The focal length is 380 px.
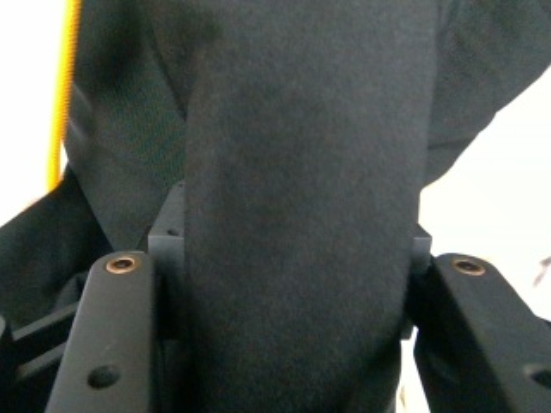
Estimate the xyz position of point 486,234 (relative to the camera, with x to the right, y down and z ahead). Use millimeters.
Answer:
(142, 19, 263)

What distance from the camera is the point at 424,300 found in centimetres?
7.5

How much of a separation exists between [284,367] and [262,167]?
0.036 metres

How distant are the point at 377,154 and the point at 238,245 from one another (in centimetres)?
2.8

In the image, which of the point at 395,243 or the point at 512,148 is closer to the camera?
the point at 395,243

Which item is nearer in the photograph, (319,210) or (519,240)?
(319,210)

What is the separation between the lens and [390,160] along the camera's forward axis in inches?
2.52

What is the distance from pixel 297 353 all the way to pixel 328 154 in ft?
0.116

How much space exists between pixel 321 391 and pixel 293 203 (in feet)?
0.114

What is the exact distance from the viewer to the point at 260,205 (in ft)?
0.207

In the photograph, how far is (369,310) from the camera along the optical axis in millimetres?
67

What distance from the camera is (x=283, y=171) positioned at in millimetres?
62

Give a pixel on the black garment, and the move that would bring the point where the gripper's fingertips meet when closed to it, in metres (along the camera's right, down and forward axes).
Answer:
[305, 198], offset (0.003, -0.003, -0.050)

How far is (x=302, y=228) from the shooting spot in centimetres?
6.3

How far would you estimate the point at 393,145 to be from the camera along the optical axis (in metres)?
0.064

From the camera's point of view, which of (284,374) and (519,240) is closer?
(284,374)

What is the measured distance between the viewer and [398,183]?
65 millimetres

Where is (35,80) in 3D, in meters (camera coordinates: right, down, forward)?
(-0.089, -0.047, 0.131)
